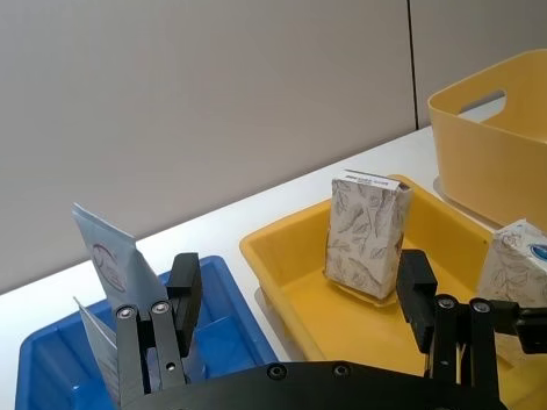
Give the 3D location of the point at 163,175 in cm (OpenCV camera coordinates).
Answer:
(-13.3, -3.5, 55.7)

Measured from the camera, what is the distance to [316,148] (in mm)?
641

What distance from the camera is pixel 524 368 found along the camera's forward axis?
26.5 centimetres

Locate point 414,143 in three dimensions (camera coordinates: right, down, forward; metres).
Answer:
(0.208, -0.091, 0.674)

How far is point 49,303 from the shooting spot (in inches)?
20.62

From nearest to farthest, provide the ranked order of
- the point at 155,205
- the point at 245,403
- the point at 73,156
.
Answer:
the point at 245,403, the point at 73,156, the point at 155,205

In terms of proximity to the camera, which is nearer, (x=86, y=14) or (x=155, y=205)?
(x=86, y=14)

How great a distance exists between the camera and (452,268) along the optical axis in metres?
0.41

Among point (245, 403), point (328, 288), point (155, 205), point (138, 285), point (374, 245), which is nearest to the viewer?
point (245, 403)

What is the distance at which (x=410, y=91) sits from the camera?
0.67 m

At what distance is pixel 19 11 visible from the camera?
42.7 cm

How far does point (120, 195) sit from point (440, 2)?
49.3 cm

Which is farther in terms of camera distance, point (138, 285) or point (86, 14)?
point (86, 14)

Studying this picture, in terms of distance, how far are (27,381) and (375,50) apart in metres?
0.54

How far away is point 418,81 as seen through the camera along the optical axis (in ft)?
2.19

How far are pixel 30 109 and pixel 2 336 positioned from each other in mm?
243

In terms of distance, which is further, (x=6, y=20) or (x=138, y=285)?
(x=6, y=20)

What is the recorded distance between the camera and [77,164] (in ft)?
1.66

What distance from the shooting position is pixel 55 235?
526 mm

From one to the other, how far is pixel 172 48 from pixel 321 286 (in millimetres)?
300

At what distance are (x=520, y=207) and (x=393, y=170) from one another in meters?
0.22

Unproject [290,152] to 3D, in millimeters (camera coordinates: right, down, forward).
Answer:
(24, -71, 626)

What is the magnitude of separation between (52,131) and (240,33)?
0.23 meters
